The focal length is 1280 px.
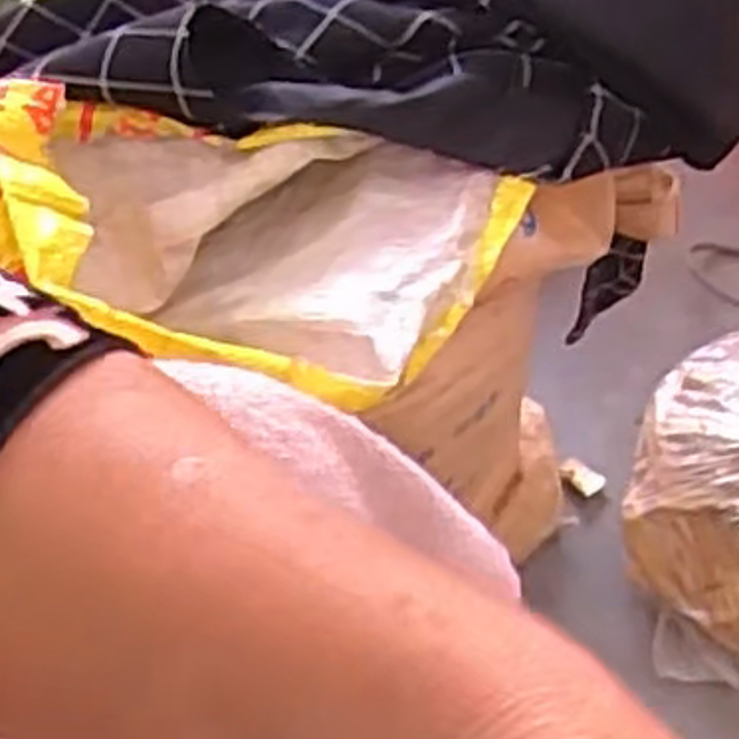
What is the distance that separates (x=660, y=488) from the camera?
82.7 cm

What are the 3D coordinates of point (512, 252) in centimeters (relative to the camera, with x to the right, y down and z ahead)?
(6.3, -5.2, 56.7)

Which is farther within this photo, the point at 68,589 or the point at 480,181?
the point at 480,181

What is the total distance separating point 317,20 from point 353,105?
6.2 cm

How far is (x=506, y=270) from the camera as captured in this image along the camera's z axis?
0.569 m

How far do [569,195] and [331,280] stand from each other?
0.141m

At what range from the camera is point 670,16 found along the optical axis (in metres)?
0.580

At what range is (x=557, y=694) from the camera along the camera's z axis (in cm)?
20.0

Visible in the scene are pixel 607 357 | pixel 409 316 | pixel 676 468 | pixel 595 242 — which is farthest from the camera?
pixel 607 357

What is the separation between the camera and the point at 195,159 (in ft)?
1.774

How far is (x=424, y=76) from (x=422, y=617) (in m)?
0.384

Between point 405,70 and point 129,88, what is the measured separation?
4.88 inches

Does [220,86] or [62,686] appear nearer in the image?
[62,686]

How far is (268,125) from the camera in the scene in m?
0.525

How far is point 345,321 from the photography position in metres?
0.495

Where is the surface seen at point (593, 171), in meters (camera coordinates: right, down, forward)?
(0.102, -0.090, 0.579)

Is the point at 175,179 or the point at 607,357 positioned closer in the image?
the point at 175,179

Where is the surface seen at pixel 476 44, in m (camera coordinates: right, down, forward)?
(0.048, -0.146, 0.566)

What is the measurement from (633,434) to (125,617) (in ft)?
2.334

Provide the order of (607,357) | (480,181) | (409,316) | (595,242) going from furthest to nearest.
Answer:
1. (607,357)
2. (595,242)
3. (480,181)
4. (409,316)

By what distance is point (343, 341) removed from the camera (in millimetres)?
493

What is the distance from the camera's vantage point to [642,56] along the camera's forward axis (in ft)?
1.913

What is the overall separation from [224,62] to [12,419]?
0.301 metres
